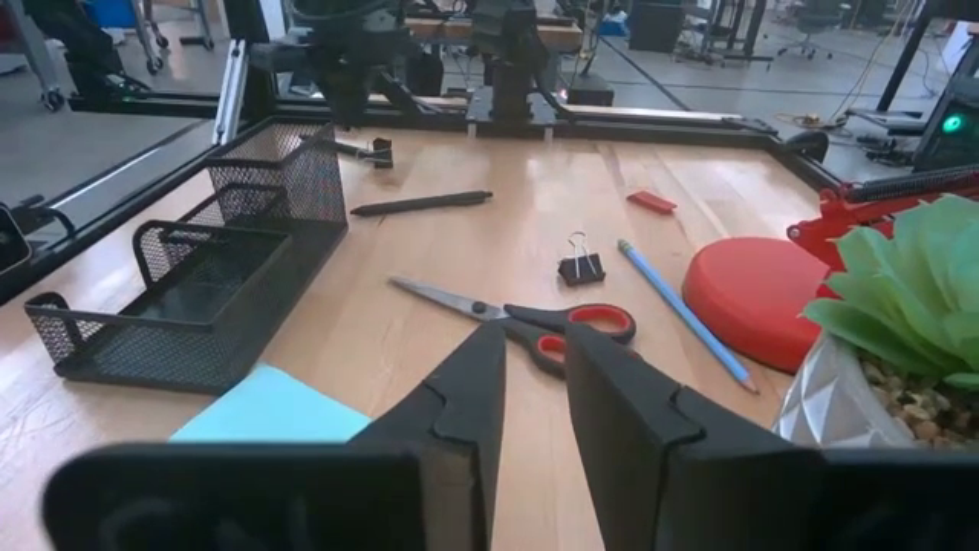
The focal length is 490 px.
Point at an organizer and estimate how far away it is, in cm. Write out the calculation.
Location: (230, 260)
Edge pixels: (84, 380), (339, 176)
Size in pixels = sqrt((339 - 84)^2 + (380 - 176)^2) = 327 px
Actual size ≈ 22.1 cm
Distance from the camera = focal length * actual size / size in pixels = 490 * 22.1 / 327 = 33.1 cm
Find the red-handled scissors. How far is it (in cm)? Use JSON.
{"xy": [536, 328], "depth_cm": 32.5}
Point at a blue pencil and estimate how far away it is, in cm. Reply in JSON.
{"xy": [661, 285], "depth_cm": 37.9}
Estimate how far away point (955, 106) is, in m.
2.984
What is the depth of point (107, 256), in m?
0.396
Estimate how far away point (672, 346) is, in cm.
32.6
